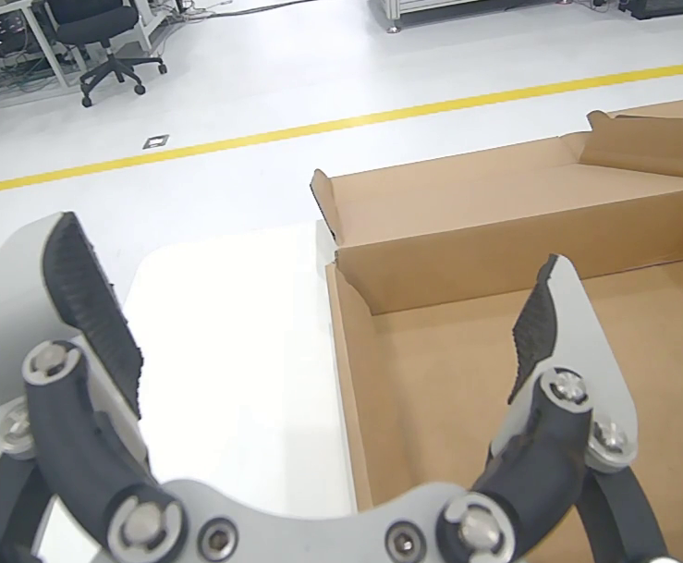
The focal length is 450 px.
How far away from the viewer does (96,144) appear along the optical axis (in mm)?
2246

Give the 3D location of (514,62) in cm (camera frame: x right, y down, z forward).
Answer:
(89.2, -112.0, 219.9)

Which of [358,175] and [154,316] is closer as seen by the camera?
[154,316]

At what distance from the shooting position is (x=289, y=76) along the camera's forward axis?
8.096 feet

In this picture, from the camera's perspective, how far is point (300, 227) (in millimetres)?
497

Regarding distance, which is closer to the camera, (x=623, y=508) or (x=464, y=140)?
(x=623, y=508)

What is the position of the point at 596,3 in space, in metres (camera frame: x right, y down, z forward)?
(1.593, -1.715, 2.598)

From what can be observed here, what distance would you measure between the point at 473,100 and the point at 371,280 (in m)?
1.934

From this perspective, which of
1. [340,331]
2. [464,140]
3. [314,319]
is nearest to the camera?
[340,331]

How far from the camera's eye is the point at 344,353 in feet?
0.915

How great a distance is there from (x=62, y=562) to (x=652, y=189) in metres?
0.495

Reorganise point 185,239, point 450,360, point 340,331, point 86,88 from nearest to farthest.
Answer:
point 340,331, point 450,360, point 185,239, point 86,88

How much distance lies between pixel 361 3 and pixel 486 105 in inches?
74.36

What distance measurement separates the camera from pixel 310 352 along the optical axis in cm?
38.2

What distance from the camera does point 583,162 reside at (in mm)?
526

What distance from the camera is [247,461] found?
32.4 centimetres

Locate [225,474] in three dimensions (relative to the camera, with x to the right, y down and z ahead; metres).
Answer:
(-0.081, 0.136, 0.319)

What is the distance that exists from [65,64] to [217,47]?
1282 millimetres

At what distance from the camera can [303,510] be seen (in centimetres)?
29.8

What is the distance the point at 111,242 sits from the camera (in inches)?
65.19

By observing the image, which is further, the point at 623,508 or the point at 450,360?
the point at 450,360

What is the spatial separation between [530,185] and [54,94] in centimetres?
349.7

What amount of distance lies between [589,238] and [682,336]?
9.5cm
